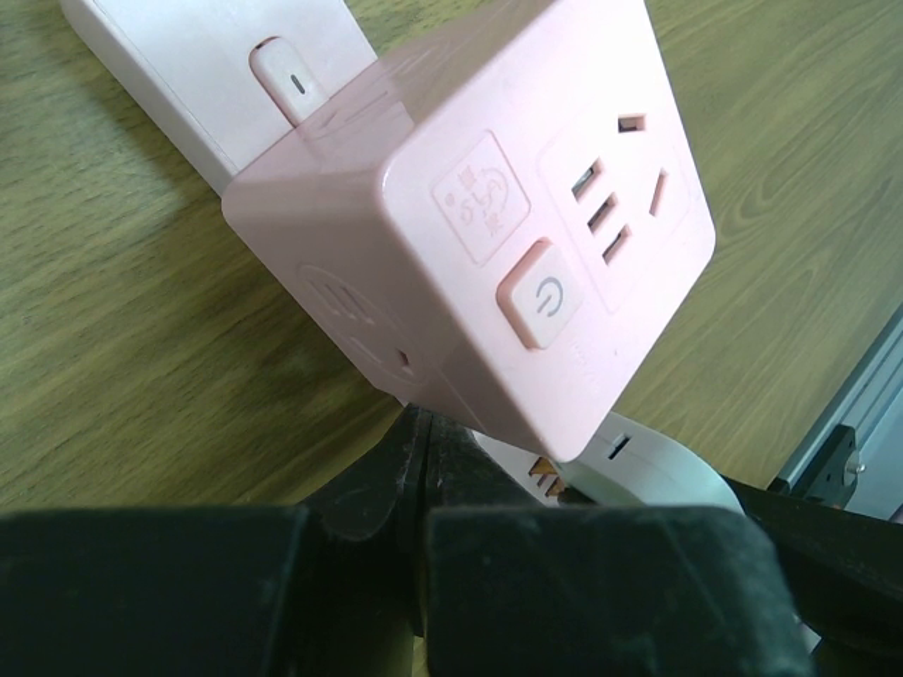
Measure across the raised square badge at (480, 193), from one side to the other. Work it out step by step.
Real size ≈ 1.3 cm
Edge pixels: (460, 162), (507, 235)
Apparent size = √((507 - 460)² + (235 - 162)²) = 87 px
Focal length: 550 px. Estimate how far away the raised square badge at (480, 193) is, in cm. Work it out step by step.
Distance = focal length × real size / apparent size = 550 × 1.3 / 87 = 8.2 cm
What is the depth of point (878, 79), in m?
0.357
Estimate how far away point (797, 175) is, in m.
0.312
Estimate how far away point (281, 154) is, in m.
0.105
